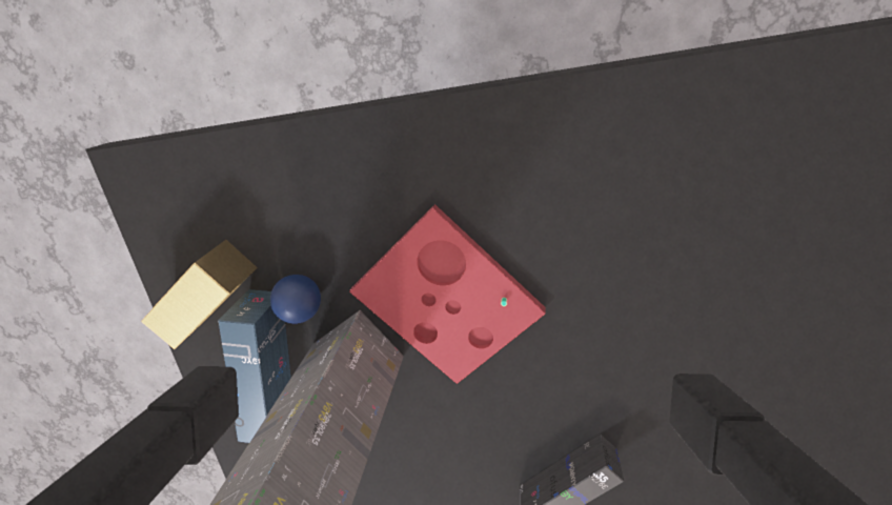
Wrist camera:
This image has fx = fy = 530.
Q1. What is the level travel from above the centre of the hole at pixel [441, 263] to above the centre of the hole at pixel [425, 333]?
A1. About 7 cm

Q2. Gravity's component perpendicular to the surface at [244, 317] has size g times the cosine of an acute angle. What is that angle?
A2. About 89 degrees

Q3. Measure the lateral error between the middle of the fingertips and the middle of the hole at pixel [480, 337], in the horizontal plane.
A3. About 16 cm

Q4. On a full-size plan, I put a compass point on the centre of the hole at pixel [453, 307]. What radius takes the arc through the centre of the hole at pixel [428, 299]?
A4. About 2 cm

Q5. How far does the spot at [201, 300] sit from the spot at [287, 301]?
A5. About 7 cm

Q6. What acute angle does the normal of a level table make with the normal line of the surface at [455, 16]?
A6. About 0 degrees

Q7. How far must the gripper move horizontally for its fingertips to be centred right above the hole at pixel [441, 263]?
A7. About 10 cm

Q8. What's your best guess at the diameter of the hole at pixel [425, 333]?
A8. About 2 cm

